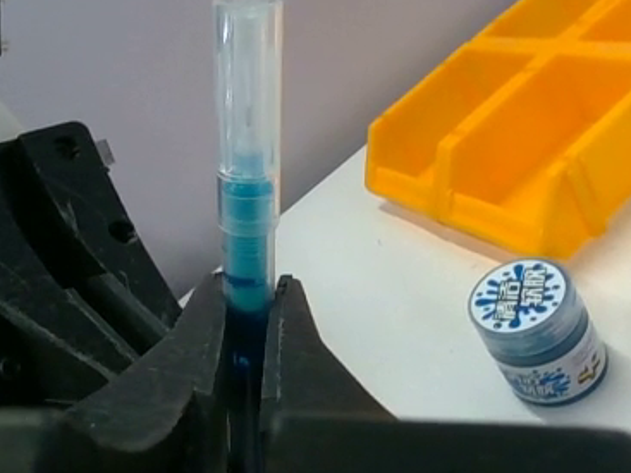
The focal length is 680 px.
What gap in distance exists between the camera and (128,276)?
0.181 metres

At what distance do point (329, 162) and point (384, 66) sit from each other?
0.463ft

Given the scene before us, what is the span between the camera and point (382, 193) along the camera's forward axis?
666mm

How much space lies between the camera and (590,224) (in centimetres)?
50.3

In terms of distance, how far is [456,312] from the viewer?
1.756ft

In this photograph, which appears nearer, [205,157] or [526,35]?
[526,35]

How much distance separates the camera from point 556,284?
407mm

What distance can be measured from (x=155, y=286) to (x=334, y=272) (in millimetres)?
481

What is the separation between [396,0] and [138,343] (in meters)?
0.756

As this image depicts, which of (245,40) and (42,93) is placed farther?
(42,93)

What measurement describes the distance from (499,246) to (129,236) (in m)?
0.402

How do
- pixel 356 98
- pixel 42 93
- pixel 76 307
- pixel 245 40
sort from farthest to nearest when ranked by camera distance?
1. pixel 356 98
2. pixel 42 93
3. pixel 76 307
4. pixel 245 40

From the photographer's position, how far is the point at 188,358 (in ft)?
0.316

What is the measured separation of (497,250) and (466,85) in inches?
8.37

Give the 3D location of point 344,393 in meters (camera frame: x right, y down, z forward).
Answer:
(0.004, 0.019, 0.085)

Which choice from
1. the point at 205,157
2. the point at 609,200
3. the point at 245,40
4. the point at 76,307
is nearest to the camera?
the point at 245,40

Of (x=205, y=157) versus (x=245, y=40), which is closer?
(x=245, y=40)

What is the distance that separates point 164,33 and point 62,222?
0.586m

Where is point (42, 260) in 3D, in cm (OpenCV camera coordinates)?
(-7.7, 0.7, 18.7)

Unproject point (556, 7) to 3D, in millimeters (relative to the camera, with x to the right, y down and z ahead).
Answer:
(255, -243, 717)

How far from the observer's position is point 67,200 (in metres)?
0.189

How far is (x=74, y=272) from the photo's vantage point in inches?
7.25

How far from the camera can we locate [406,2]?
2.770ft
